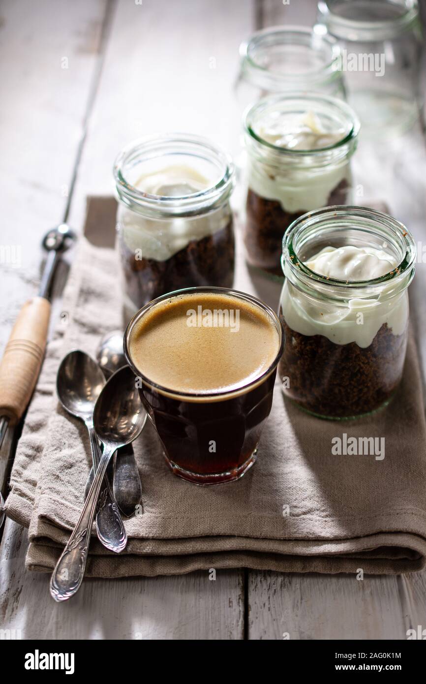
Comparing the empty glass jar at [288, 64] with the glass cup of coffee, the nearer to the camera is the glass cup of coffee.
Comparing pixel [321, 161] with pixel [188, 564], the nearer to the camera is pixel [188, 564].
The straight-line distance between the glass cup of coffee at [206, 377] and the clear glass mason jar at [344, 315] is 6.9 centimeters.
